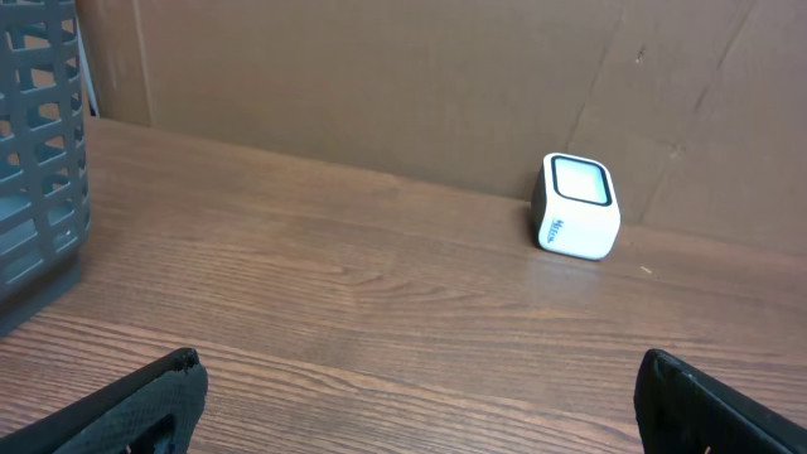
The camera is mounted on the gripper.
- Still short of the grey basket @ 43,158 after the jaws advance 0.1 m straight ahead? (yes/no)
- Yes.
